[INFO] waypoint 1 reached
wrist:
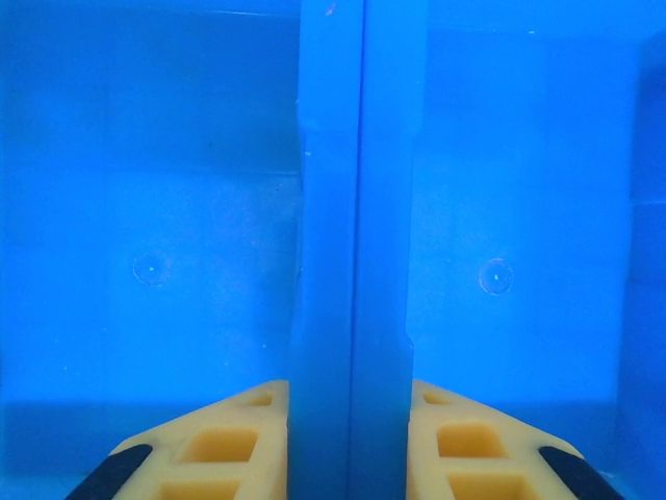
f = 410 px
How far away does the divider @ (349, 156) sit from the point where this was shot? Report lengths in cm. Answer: 6.5
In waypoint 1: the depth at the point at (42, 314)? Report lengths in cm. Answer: 11.6
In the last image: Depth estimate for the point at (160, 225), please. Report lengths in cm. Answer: 11.7
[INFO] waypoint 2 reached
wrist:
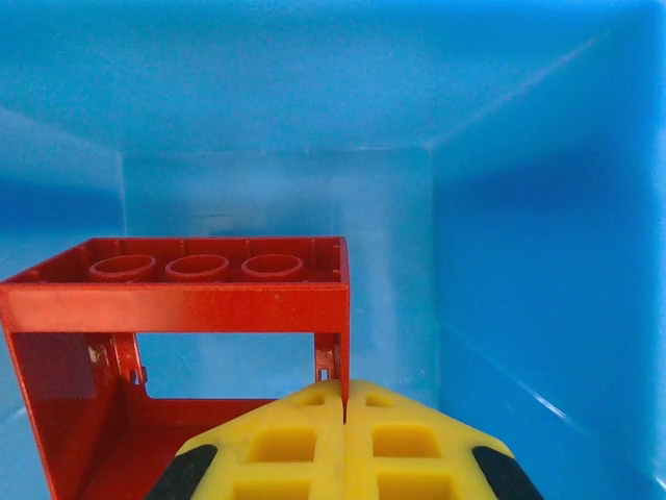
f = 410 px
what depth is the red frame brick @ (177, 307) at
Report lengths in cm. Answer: 7.8
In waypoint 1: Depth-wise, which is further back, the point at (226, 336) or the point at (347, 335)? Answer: point at (226, 336)
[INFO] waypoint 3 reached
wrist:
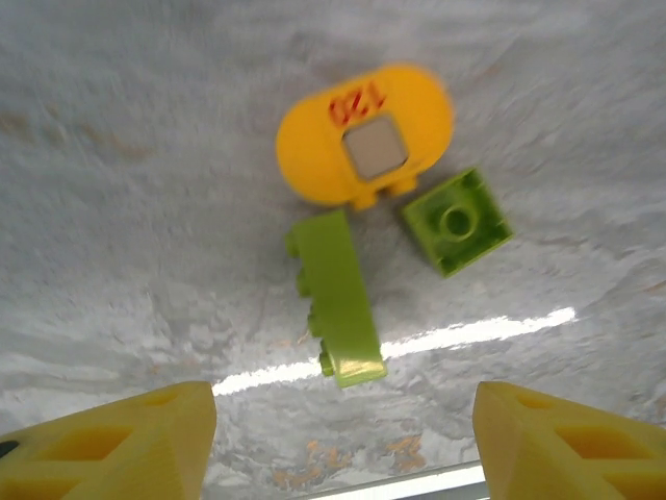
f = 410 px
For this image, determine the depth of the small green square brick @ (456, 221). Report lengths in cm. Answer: 15.7
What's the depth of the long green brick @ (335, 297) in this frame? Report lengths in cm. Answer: 14.7
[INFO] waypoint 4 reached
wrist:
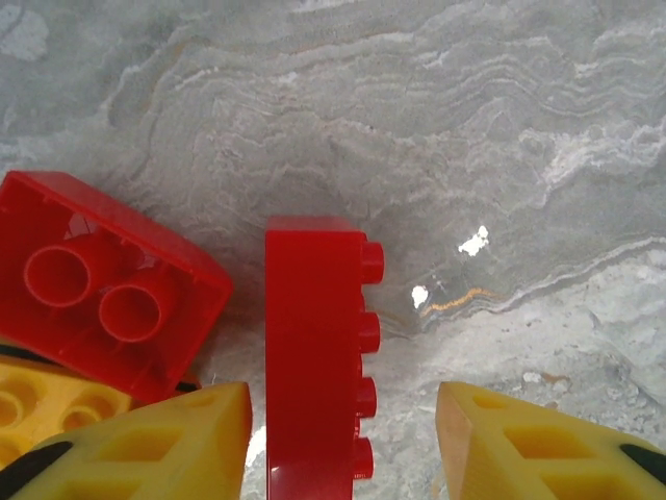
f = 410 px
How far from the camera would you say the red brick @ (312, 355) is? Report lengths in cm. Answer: 8.3
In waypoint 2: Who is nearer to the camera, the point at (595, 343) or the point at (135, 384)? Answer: point at (595, 343)
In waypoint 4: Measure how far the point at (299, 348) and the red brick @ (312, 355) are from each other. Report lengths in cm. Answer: 0.3
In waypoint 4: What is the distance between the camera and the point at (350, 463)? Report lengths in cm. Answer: 8.8
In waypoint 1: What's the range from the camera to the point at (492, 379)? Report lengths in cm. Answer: 12.5
